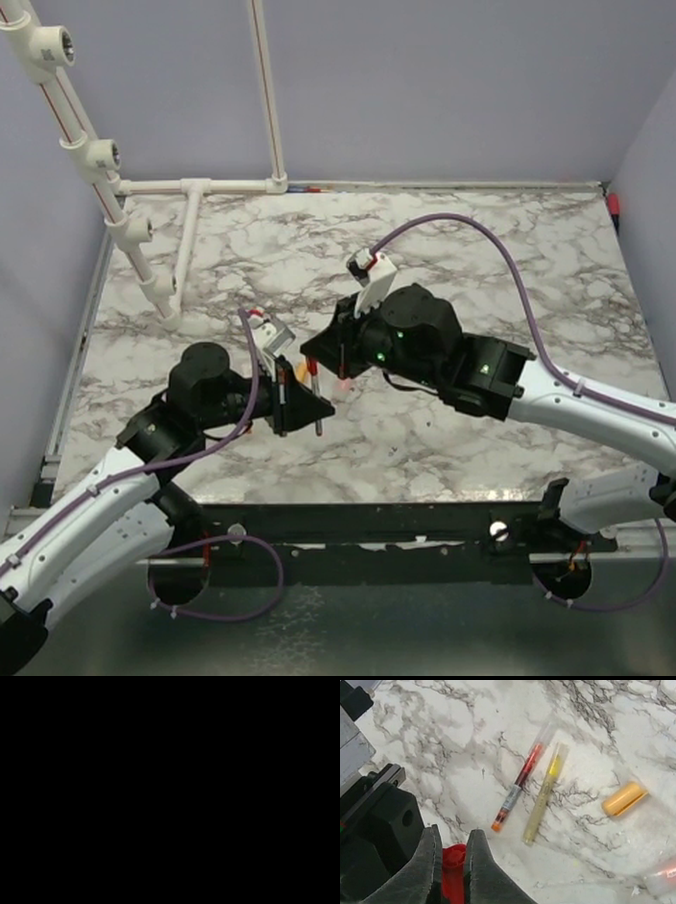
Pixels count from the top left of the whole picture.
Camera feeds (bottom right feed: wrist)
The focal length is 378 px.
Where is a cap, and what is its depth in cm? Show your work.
Location: (624, 799)
Opposite edges: (605, 813), (641, 786)
Size in the image = sqrt((641 - 605)^2 + (813 - 786)^2) = 45 px
True size ≈ 4.3 cm
Distance = focal length * true size / size in the image = 378 * 4.3 / 45 = 36.1 cm
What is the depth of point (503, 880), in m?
0.094
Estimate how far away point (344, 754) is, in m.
0.120
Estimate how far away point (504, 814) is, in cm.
43.8
